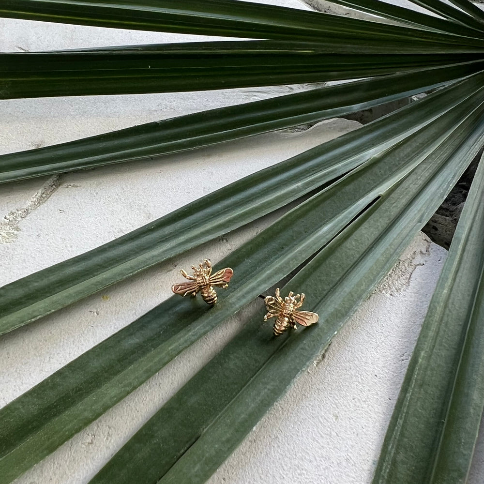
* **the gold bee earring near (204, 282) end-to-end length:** 12 millimeters
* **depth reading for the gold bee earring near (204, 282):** 114 millimeters
